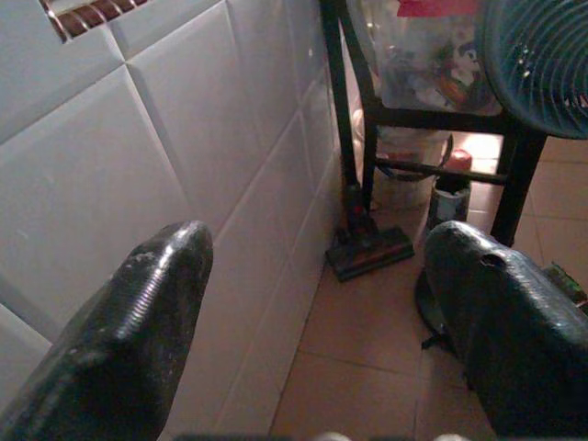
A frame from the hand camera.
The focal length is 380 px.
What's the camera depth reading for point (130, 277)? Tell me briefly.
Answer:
Looks like 6.9 cm.
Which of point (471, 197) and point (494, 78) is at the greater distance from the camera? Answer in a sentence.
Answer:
The farther one is point (471, 197).
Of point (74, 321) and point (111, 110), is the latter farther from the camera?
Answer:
Yes.
